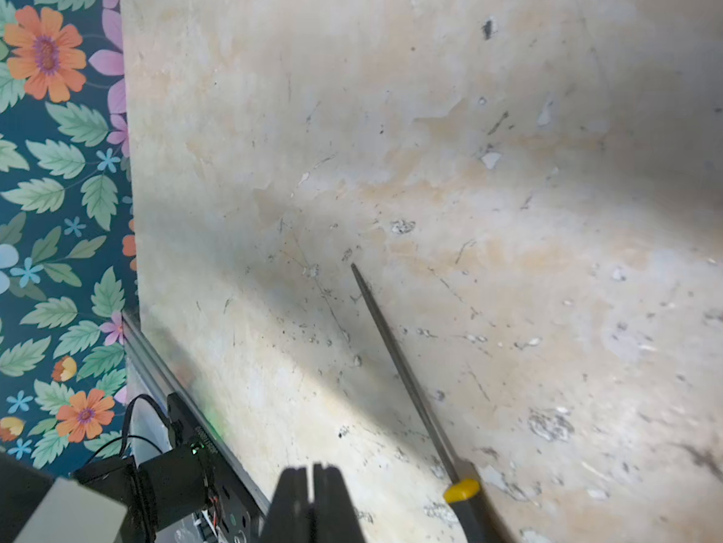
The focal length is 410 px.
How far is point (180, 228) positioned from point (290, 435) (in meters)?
0.220

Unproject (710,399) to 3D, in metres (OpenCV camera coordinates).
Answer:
(0.102, 0.035, 0.144)

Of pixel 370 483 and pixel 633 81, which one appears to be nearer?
pixel 633 81

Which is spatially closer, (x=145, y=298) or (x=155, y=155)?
(x=155, y=155)

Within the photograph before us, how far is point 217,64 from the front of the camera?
30.6 centimetres

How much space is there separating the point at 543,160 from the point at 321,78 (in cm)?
12.8

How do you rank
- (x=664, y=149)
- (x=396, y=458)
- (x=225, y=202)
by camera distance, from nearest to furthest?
1. (x=664, y=149)
2. (x=396, y=458)
3. (x=225, y=202)

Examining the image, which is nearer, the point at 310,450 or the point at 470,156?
the point at 470,156

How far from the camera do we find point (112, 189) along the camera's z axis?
0.550 meters

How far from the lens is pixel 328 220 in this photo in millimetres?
245

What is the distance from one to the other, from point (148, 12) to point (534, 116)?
1.313 feet

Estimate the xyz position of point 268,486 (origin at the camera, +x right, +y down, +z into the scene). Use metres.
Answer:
(-0.081, 0.169, 0.348)

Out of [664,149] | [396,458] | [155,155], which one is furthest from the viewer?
[155,155]

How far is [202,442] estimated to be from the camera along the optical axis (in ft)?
1.361

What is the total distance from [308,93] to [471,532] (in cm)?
22.6

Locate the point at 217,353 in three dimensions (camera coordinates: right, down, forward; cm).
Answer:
(-13.7, 7.1, 37.7)

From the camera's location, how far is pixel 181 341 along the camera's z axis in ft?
1.440

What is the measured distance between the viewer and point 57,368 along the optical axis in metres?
0.567

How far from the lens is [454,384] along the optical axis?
205mm

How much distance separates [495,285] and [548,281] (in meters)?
0.021

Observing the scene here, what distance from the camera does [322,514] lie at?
0.073 meters

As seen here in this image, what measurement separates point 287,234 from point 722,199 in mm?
208

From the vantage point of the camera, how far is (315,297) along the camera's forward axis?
26.5 cm
